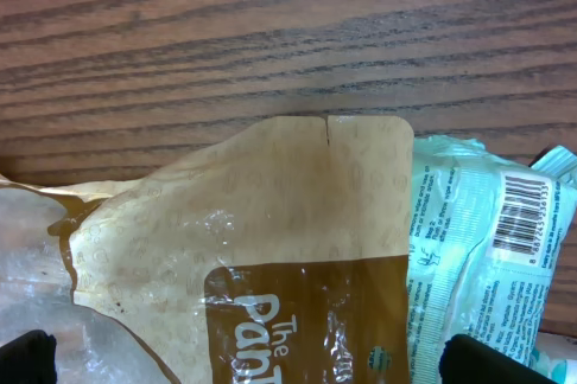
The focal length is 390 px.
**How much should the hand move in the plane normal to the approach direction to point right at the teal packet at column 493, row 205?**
7.4 centimeters to the right / 2.3 centimeters up

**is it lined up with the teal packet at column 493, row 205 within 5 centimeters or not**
no

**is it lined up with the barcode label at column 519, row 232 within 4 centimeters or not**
no

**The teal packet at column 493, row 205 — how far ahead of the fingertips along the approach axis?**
~3.9 centimeters

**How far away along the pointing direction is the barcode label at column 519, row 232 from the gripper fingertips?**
~3.6 centimeters

